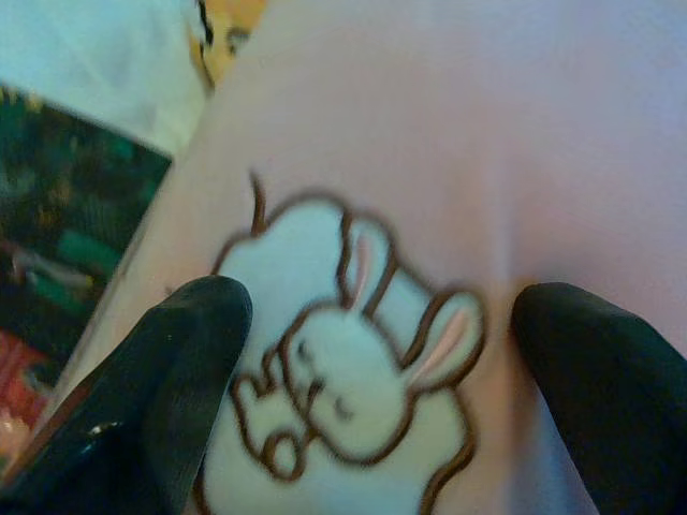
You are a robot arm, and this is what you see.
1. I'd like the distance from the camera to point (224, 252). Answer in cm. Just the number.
11.2
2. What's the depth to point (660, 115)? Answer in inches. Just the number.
4.3
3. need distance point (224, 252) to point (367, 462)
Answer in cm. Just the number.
6.1
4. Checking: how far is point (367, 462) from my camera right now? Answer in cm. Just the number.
9.2
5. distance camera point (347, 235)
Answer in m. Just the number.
0.108
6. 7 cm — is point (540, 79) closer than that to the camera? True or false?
False
